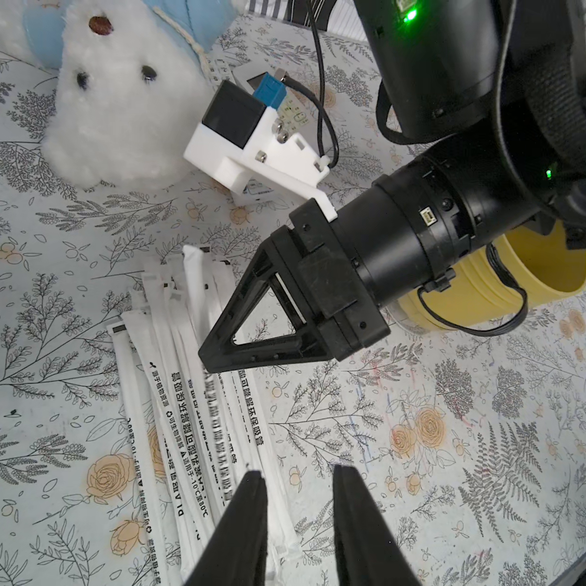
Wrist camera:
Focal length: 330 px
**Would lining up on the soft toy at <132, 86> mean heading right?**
no

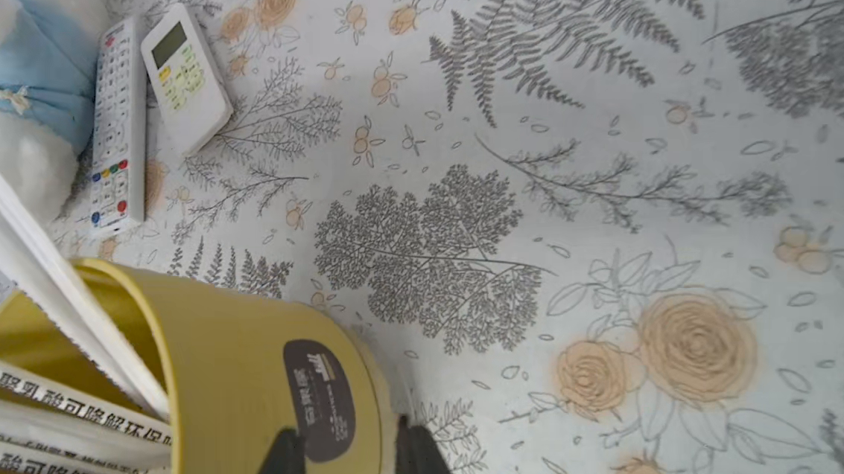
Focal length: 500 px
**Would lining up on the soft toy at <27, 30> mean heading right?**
no

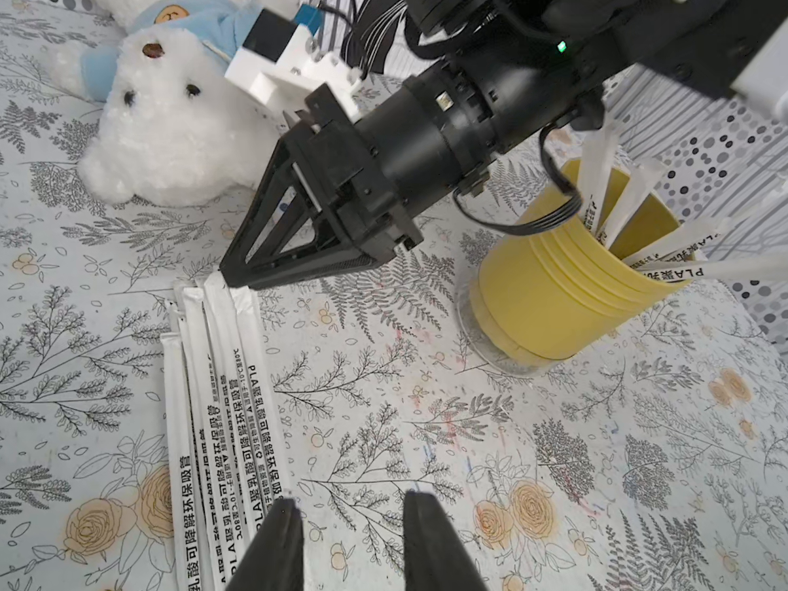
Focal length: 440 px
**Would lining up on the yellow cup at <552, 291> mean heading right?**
yes

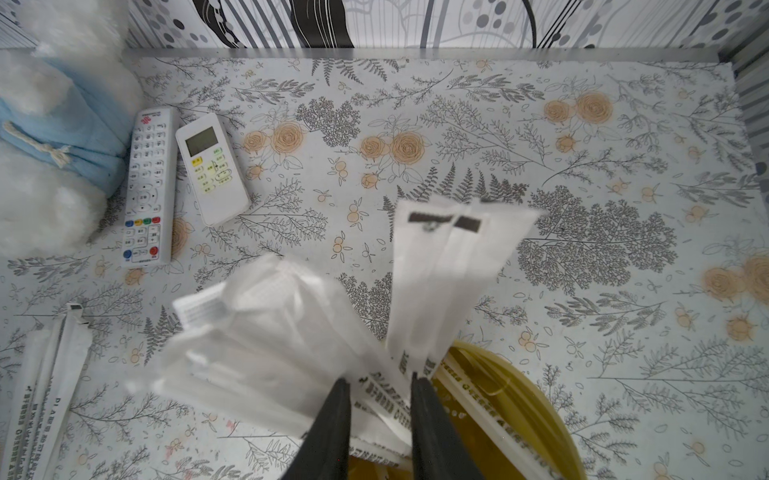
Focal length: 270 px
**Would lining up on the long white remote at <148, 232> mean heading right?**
no

